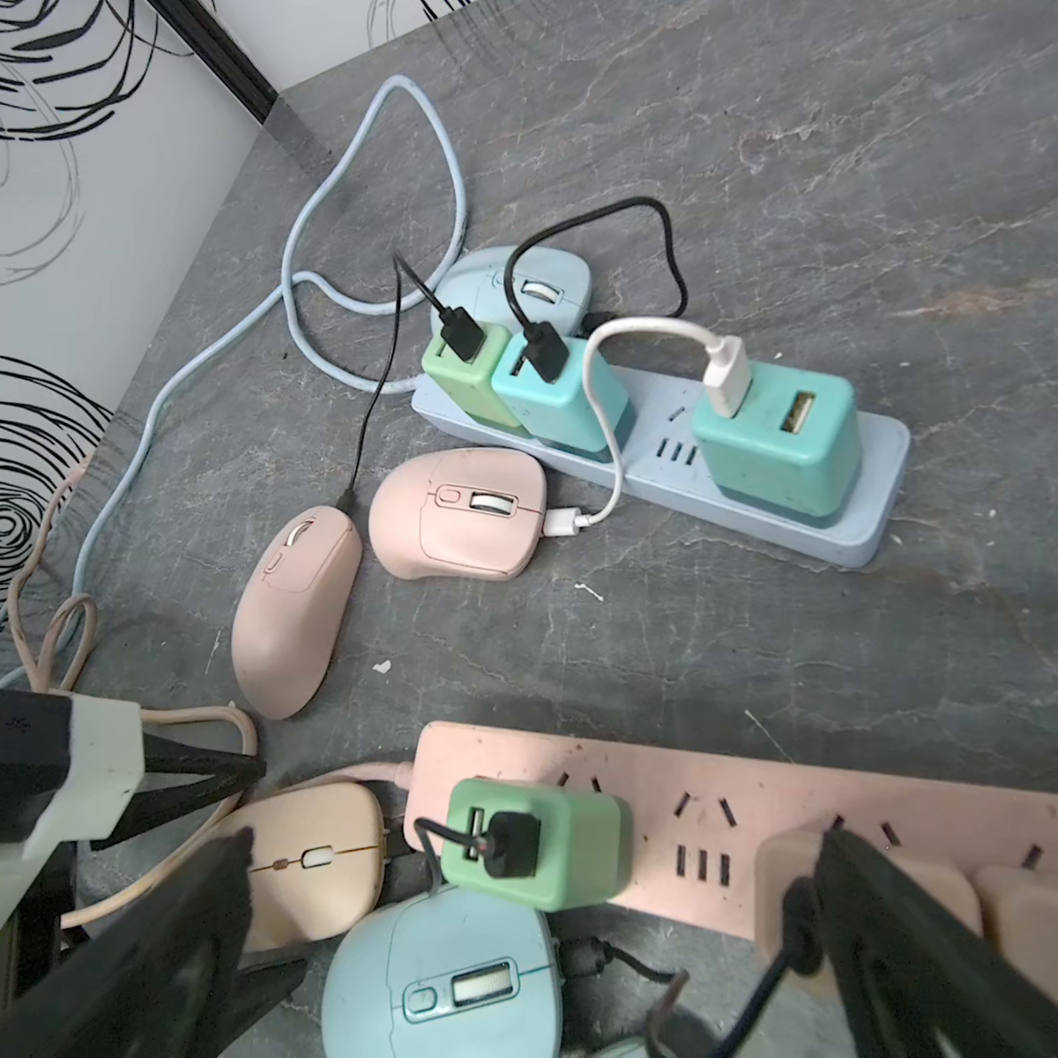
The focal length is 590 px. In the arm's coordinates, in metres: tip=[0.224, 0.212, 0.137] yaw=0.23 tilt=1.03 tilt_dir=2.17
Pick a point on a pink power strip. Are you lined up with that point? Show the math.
Pink power strip: pixel (715, 797)
Going straight down, the gripper lands at: (720, 853)
Gap right in the image ≈ 0.000 m
Gap up in the image ≈ 0.013 m
Image right, in the arm's axes = (cos(yaw), sin(yaw)) = (cos(0.23), sin(0.23)) = (0.974, 0.228)
Image up, in the arm's axes = (-sin(yaw), cos(yaw)) = (-0.228, 0.974)
Move = gap right × image right + gap up × image up = 0.000 × (0.974, 0.228) + 0.013 × (-0.228, 0.974) = (-0.003, 0.013) m
Goal = tip + move = (0.224, 0.212) + (-0.003, 0.013) = (0.221, 0.225) m
Distance to move = √((-0.003)² + 0.013²) = 0.013 m
Lined up (within 0.02 m)? 0.013 < 0.02, so yes
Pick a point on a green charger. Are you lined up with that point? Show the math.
Green charger: pixel (536, 846)
Going straight down, the gripper lands at: (720, 853)
Gap right in the image ≈ -0.033 m
Gap up in the image ≈ 0.001 m
Image right, in the arm's axes = (cos(yaw), sin(yaw)) = (cos(0.23), sin(0.23)) = (0.974, 0.228)
Image up, in the arm's axes = (-sin(yaw), cos(yaw)) = (-0.228, 0.974)
Move = gap right × image right + gap up × image up = -0.033 × (0.974, 0.228) + 0.001 × (-0.228, 0.974) = (-0.032, -0.007) m
Goal = tip + move = (0.224, 0.212) + (-0.032, -0.007) = (0.192, 0.205) m
Distance to move = √((-0.032)² + (-0.007)²) = 0.033 m
Lined up (within 0.02 m)? 0.033 ≥ 0.02, so no
